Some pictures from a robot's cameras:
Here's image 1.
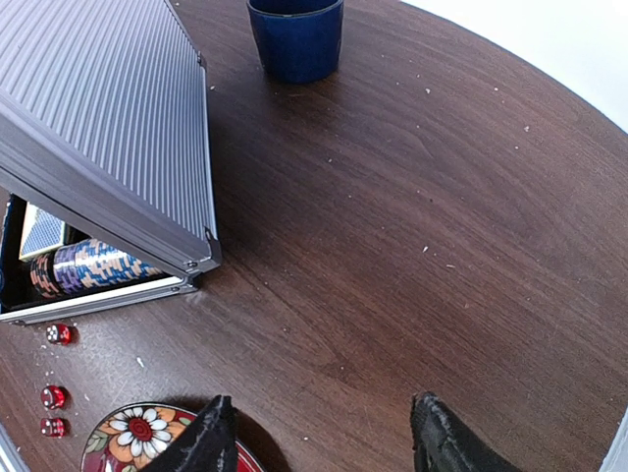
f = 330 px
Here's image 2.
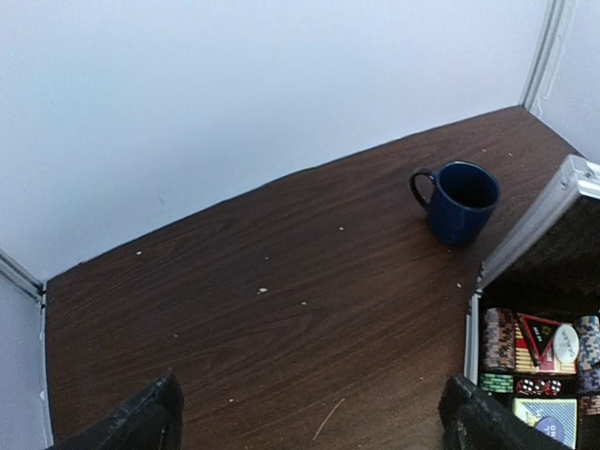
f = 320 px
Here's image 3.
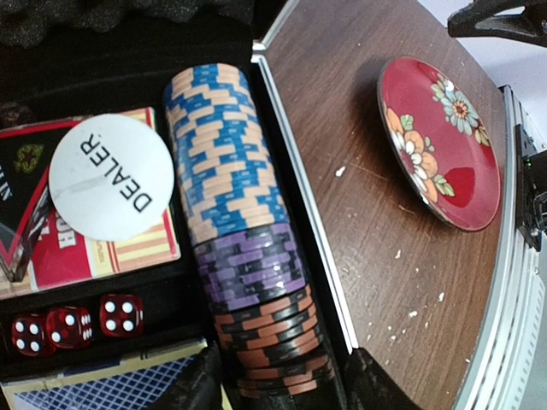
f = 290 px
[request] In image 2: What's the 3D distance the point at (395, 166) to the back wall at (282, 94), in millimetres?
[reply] Estimated: 223 mm.
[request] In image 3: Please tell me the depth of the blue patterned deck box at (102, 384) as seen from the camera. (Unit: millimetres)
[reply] Somewhere near 77 mm.
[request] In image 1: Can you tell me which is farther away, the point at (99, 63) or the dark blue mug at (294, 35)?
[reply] The dark blue mug at (294, 35) is farther.
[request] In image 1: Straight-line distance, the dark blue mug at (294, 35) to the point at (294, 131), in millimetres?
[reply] 87 mm or so.
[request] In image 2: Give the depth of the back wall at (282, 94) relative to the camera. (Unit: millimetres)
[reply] 407 mm from the camera.
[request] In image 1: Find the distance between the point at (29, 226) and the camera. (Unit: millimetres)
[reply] It's about 231 mm away.
